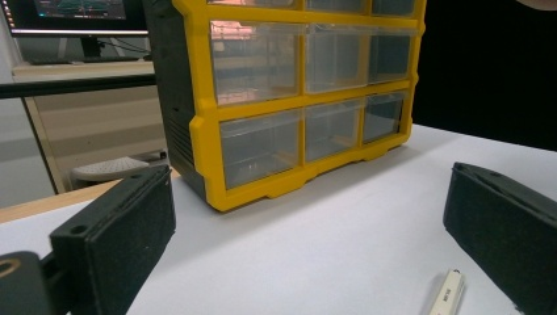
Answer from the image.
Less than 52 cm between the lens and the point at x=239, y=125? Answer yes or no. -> Yes.
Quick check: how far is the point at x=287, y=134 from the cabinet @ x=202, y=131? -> 11.8 cm.
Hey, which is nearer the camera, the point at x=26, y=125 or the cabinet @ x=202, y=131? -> The cabinet @ x=202, y=131.
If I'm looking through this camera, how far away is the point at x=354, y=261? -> 25.2 cm.
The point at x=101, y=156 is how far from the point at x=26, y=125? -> 28.2 cm.
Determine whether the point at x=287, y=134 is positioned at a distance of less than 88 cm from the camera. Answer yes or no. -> Yes.
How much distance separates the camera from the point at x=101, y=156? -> 127.9 cm.
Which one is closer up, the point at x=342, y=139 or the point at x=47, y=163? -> The point at x=342, y=139.
